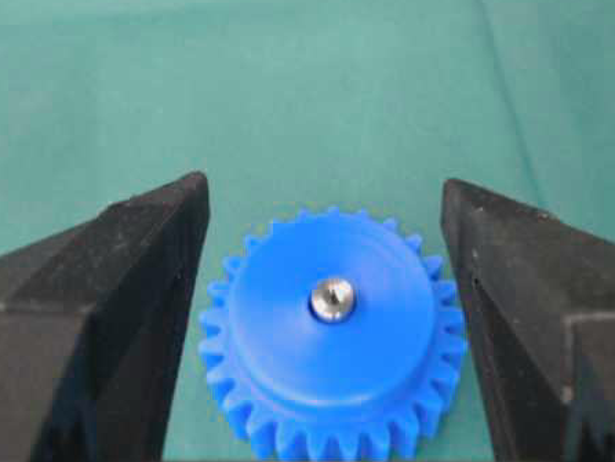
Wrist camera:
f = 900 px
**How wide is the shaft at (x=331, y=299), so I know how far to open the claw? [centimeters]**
1.3 cm

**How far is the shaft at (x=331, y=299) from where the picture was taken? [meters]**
0.251 m

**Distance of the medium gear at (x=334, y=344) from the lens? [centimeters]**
24.6 cm

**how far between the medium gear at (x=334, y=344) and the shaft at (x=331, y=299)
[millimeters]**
12 mm

